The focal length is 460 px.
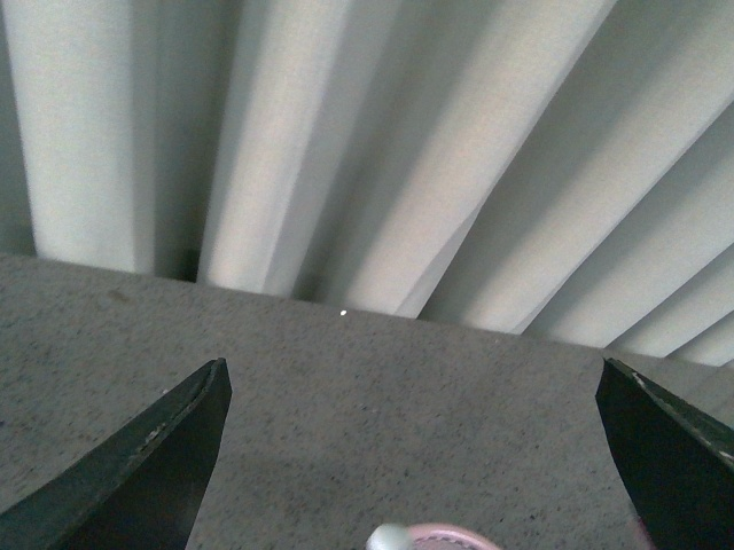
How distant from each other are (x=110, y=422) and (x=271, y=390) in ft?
0.329

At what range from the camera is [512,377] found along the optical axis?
427 millimetres

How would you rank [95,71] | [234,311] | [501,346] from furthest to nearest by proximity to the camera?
[501,346]
[234,311]
[95,71]

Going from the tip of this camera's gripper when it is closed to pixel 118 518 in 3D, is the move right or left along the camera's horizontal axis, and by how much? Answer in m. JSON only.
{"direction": "left", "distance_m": 0.044}

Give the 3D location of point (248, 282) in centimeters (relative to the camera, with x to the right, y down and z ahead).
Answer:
(-9.9, 0.0, 38.2)

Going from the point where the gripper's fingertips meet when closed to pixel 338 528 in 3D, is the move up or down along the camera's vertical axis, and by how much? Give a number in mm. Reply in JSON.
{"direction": "down", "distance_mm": 123}

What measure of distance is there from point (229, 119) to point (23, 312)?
0.186 metres

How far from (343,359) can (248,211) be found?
0.449ft

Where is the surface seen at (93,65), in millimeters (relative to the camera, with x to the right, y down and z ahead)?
(-147, -116, 243)

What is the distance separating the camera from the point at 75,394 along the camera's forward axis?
269 mm

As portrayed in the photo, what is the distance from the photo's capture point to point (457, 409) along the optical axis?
1.222ft

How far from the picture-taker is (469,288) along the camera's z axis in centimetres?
45.9

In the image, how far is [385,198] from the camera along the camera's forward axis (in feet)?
1.220

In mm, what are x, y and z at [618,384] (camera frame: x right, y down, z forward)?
(51, 21, 92)

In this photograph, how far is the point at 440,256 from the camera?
1.214 ft

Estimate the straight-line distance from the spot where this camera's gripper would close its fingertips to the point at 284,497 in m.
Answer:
0.205

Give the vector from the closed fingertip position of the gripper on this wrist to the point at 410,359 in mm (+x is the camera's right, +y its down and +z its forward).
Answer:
(28, 46, 295)

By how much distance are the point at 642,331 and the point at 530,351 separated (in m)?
0.162

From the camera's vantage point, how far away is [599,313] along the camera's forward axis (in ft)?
1.594

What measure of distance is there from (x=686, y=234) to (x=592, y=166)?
13.2 cm

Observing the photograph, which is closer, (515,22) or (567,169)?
(515,22)

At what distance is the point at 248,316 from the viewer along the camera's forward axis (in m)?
0.367

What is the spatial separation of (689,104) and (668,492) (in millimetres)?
324

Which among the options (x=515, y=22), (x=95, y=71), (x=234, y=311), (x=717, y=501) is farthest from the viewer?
(x=234, y=311)

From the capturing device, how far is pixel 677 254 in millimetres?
424

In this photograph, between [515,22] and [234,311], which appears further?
[234,311]

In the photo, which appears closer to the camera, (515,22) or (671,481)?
(671,481)
